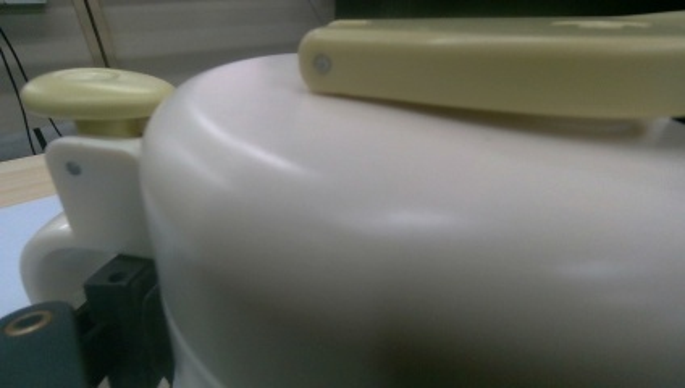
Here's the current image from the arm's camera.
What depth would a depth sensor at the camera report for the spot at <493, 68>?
6 cm.
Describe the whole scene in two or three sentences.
A large, smooth, whitish rounded object fills most of the view, with a pale yellow bar-like piece across its top at the right. To its left is a pale yellow knob-like piece on a whitish support, and dark parts, probably belonging to the gripper, show at the bottom left. Part of a table surface and some thin dark cables are visible at the left edge.
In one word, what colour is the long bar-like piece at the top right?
Yellow
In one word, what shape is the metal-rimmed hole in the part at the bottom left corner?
Round
